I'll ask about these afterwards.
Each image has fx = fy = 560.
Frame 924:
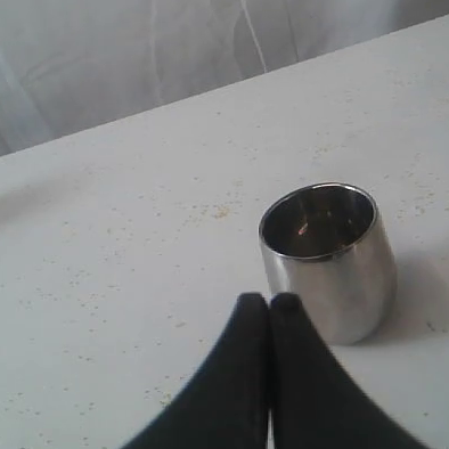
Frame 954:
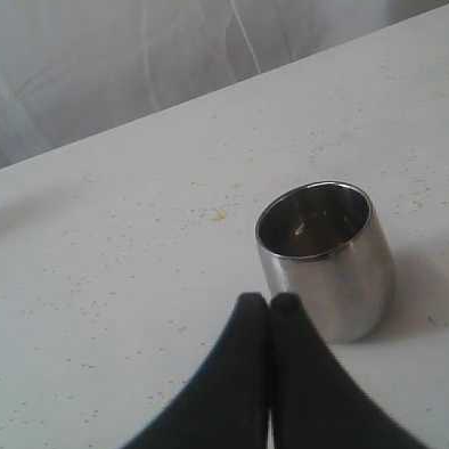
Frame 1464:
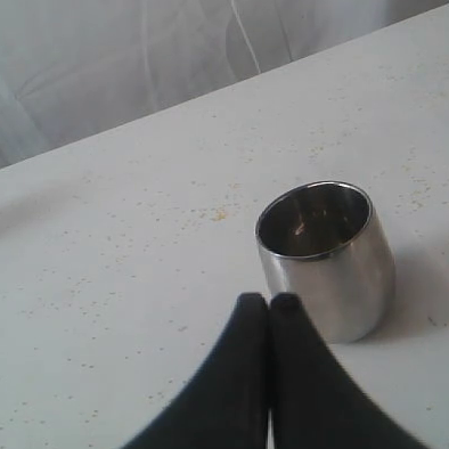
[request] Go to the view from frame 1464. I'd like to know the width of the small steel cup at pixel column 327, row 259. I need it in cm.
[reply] approx. 7.3 cm
